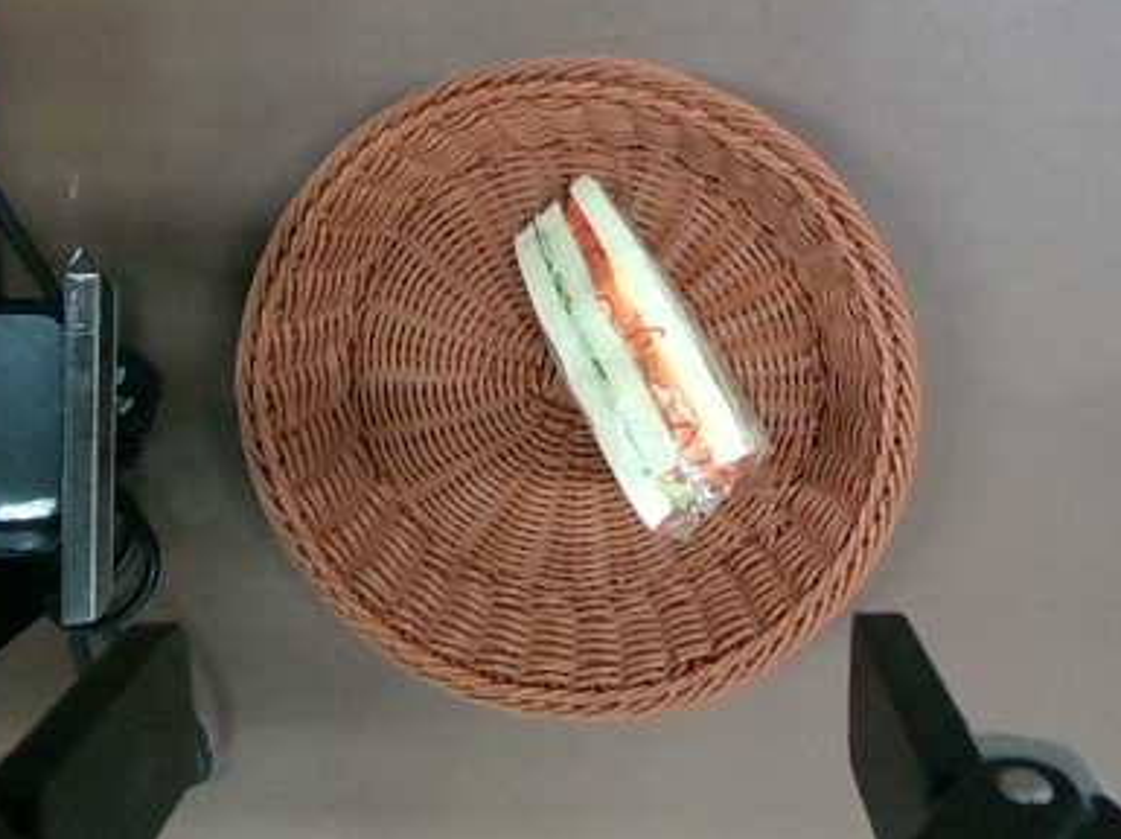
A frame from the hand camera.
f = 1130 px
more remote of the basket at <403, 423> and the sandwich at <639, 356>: the basket
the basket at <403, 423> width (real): 28.8 cm
